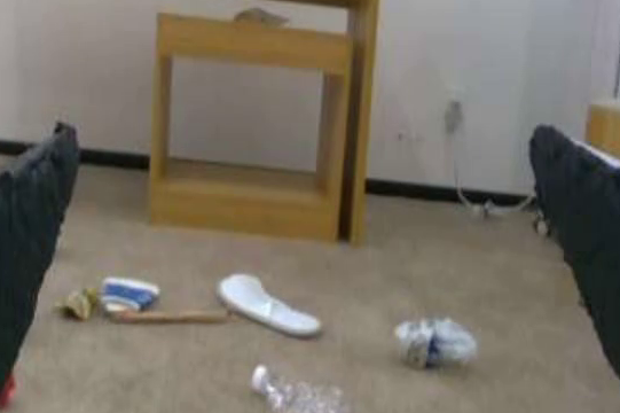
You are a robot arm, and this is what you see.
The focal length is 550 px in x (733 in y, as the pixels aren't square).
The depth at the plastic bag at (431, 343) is 105.4 centimetres.
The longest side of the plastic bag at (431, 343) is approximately 13.8 centimetres.
